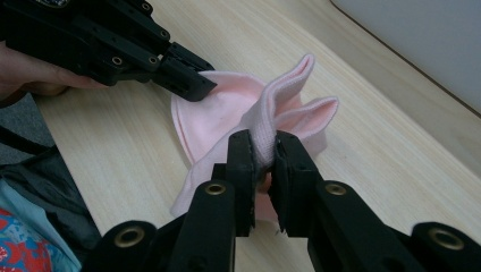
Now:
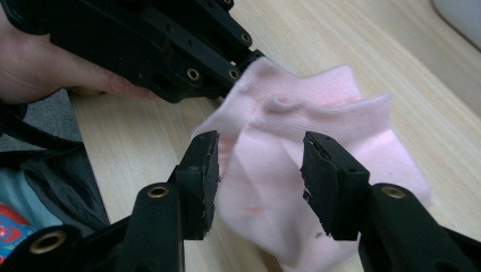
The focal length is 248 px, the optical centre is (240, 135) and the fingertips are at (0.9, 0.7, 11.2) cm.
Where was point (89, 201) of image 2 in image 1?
[65, 190]
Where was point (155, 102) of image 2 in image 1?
[108, 94]
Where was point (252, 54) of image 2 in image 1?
[170, 46]
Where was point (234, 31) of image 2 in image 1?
[153, 29]
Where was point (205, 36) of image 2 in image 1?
[135, 37]
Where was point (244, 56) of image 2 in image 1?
[165, 48]
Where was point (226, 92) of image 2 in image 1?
[155, 76]
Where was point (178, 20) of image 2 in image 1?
[103, 24]
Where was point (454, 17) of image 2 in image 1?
[342, 5]
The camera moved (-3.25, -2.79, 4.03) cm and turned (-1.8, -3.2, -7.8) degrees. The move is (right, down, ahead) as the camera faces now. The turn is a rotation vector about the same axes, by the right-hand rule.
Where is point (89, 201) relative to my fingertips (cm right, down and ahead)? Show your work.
Match in image 1: (65, 190)
Lens distortion: small
Without the rotation = (65, 190) rotated by (1.8, 3.2, 7.8) degrees = (81, 158)
Parallax in y = 158 − 201 = -43 px
Pixels from centre = 158 − 135 = 23 px
Depth = (focal length × move down − pixels from centre × move ahead) ÷ parallax = (248 × (-2.79) − 23 × 4.03) ÷ (-43) = (-691.92 − 92.69) ÷ (-43) = -784.61 ÷ (-43) = 18.2 cm
Right of the camera ≈ -11.2 cm
Down from the camera ≈ 4.9 cm
Offset = (right, down, depth) − fingertips = (-11.2, 4.9, 18.2) − (0.9, 0.7, 11.2) = (-12.1, 4.2, 7.0) cm
Between the fingers? no
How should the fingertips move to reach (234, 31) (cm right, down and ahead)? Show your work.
Match in image 1: (153, 29)
Lens distortion: small
Without the rotation = (153, 29) rotated by (1.8, 3.2, 7.8) degrees = (183, 12)
Parallax in x = 183 − 234 = -51 px
Pixels from centre = 183 − 240 = -57 px
Depth = (focal length × move right − pixels from centre × move ahead) ÷ parallax = (248 × (-3.25) − (-57) × 4.03) ÷ (-51) = (-806 − (-229.71)) ÷ (-51) = -576.29 ÷ (-51) = 11.3 cm
Right of the camera = (x − centre x) × depth ÷ focal length = (234 − 240) × 11.3 ÷ 248 = -0.3 cm
Down from the camera = (y − centre y) × depth ÷ focal length = (31 − 135) × 11.3 ÷ 248 = -4.7 cm
Offset = (right, down, depth) − fingertips = (-0.3, -4.7, 11.3) − (0.9, 0.7, 11.2) = (-1.2, -5.4, 0.1) cm
Between the fingers? no
